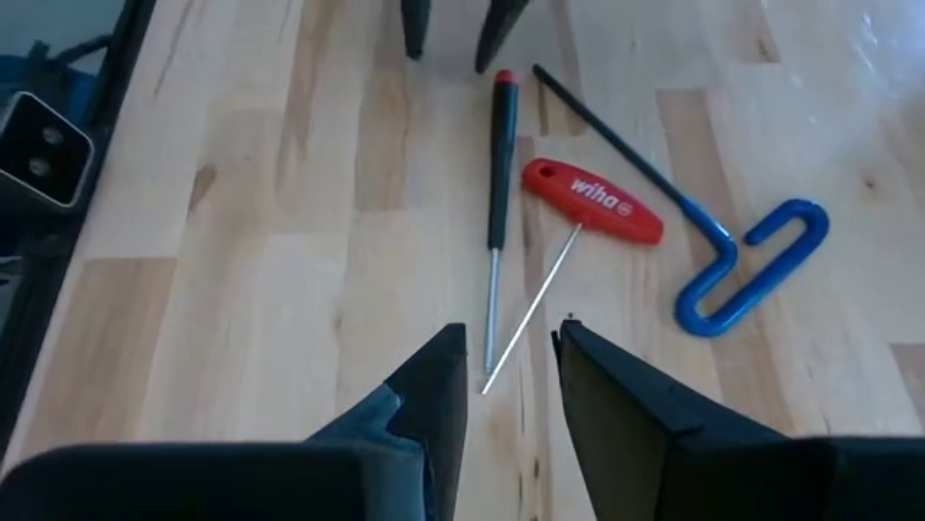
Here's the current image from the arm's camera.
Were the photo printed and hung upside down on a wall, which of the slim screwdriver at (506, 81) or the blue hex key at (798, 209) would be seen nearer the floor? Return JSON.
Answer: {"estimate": "the slim screwdriver"}
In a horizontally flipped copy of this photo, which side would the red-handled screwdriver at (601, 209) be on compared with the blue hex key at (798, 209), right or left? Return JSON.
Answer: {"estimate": "right"}
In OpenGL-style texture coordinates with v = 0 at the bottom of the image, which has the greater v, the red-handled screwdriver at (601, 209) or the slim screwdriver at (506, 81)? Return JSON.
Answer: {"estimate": "the slim screwdriver"}
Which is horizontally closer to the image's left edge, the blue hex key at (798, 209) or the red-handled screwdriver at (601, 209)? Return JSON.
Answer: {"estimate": "the red-handled screwdriver"}
